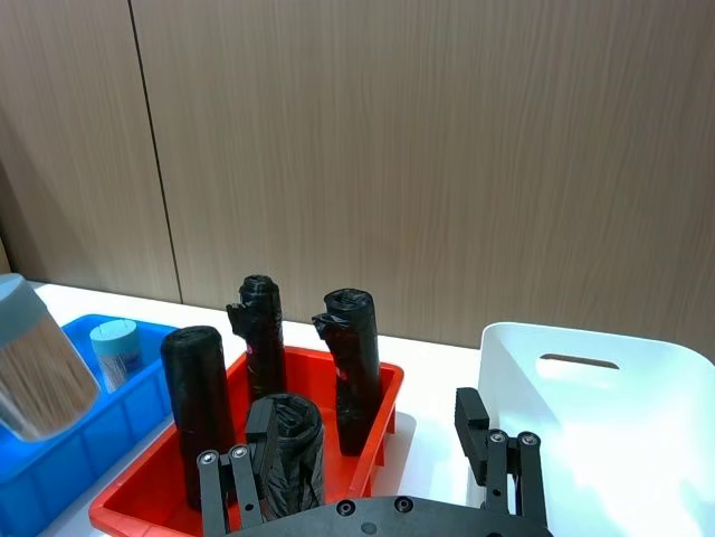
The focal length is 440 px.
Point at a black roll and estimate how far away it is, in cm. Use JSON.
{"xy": [192, 351], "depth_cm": 32.2}
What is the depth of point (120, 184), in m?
0.704
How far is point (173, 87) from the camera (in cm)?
61.7
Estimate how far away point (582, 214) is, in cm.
51.5
